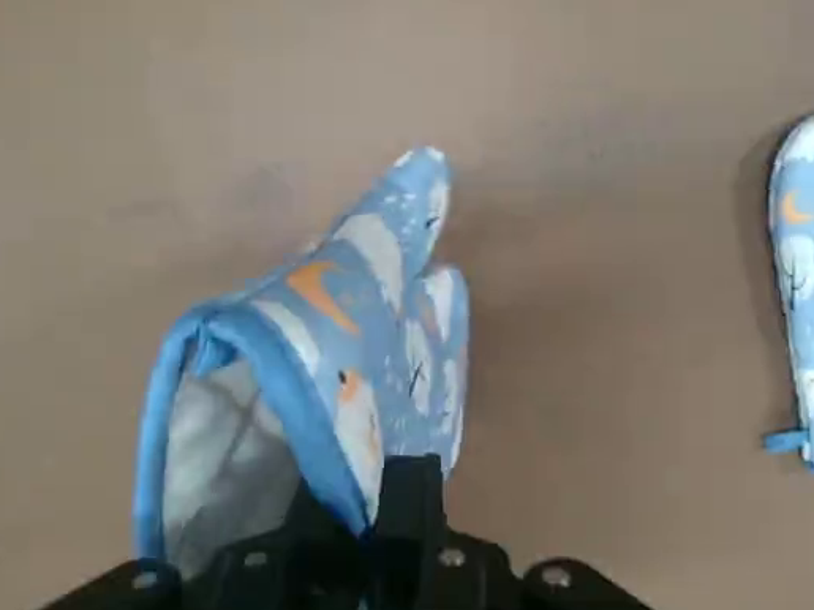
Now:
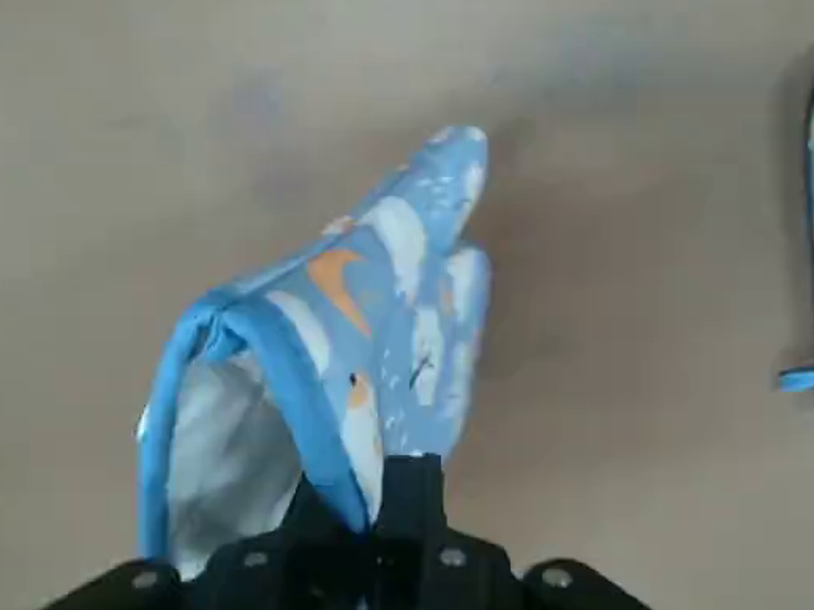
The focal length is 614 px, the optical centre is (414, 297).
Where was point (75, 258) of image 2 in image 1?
[76, 338]
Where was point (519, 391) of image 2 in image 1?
[517, 462]
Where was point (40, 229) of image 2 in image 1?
[42, 310]
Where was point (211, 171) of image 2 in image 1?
[219, 251]
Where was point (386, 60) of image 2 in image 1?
[389, 149]
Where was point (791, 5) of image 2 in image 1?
[741, 103]
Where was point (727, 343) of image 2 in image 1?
[712, 408]
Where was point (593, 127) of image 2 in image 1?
[578, 208]
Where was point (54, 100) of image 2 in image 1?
[69, 185]
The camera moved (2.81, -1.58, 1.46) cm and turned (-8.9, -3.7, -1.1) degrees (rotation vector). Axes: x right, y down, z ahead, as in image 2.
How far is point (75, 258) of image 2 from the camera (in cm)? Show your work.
Match in image 1: (76, 338)
Lens distortion: small
Corrected for the turn = (76, 338) rotated by (8.9, 3.7, 1.1) degrees = (125, 237)
Disparity in x = 125 - 75 = 50 px
Pixels from centre = 125 - 414 = -289 px
Depth = (focal length * move right - pixels from centre * move ahead) / disparity = (614 * 2.81 - (-289) * 1.46) / 50 = (1725.34 - (-421.94)) / 50 = 2147.28 / 50 = 42.9 cm
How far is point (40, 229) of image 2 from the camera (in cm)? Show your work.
Match in image 1: (42, 310)
Lens distortion: small
Corrected for the turn = (42, 310) rotated by (8.9, 3.7, 1.1) degrees = (92, 209)
Disparity in x = 92 - 40 = 52 px
Pixels from centre = 92 - 414 = -322 px
Depth = (focal length * move right - pixels from centre * move ahead) / disparity = (614 * 2.81 - (-322) * 1.46) / 52 = (1725.34 - (-470.12)) / 52 = 2195.46 / 52 = 42.2 cm
